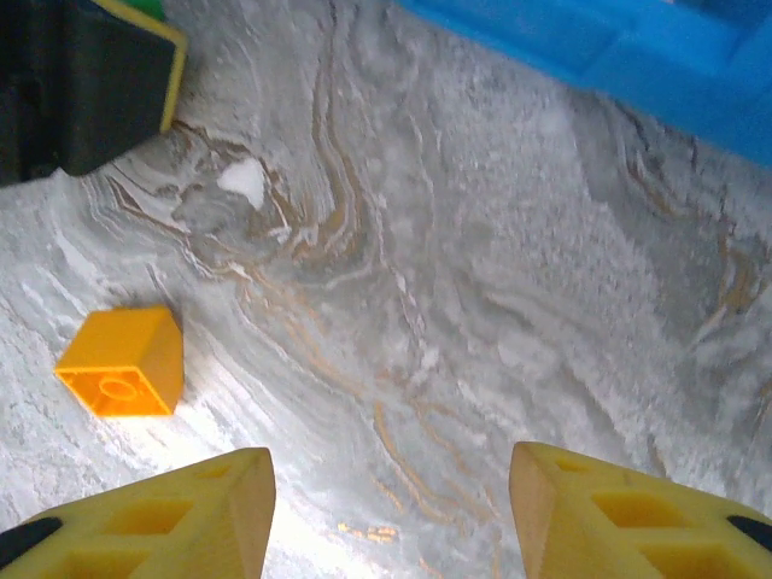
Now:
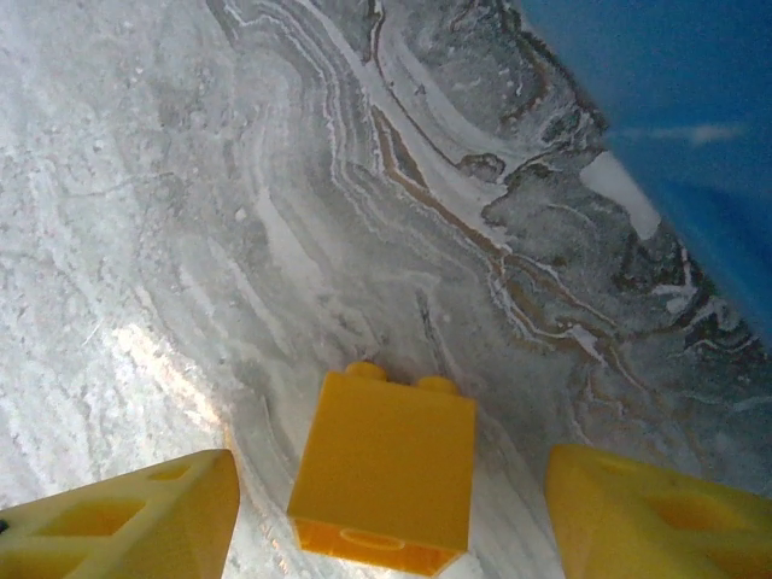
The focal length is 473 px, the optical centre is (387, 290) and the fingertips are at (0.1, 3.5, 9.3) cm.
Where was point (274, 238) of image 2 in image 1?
[68, 255]
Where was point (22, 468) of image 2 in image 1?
out of view
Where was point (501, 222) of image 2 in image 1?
[182, 218]
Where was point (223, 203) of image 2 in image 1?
[39, 242]
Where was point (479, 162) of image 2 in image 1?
[165, 190]
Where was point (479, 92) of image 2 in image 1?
[159, 155]
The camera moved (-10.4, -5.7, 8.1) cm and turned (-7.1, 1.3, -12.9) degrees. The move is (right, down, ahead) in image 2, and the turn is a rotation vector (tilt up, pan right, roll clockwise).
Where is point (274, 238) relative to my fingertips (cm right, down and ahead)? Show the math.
Match in image 1: (68, 255)
Lens distortion: small
Without the rotation = (68, 255) rotated by (7.1, -1.3, 12.9) degrees = (67, 119)
Shift in x = 67 - 274 = -207 px
Pixels from centre = 67 - 387 = -320 px
Depth = (focal length * move right - pixels from centre * move ahead) / shift = (473 * (-10.4) - (-320) * 8.1) / (-207) = (-4919.2 - (-2592)) / (-207) = -2327.2 / (-207) = 11.2 cm
Right of the camera = (x - centre x) * depth / focal length = (274 - 387) * 11.2 / 473 = -2.7 cm
Down from the camera = (y - centre y) * depth / focal length = (238 - 290) * 11.2 / 473 = -1.2 cm
From the fingertips = (right, down, depth) - fingertips = (-2.7, -1.2, 11.2) - (0.1, 3.5, 9.3) = (-2.8, -4.7, 1.9) cm
Is that point where the fingertips would close? no
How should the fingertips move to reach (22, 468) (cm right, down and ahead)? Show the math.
Match in image 1: out of view, so can't triangulate
Depth ~ 11.4 cm
Right of the camera ~ -8.9 cm
Down from the camera ~ 4.4 cm
From the fingertips = (right, down, depth) - fingertips = (-8.9, 4.4, 11.4) - (0.1, 3.5, 9.3) = (-9.0, 0.9, 2.1) cm
Is that point where the fingertips would close? no
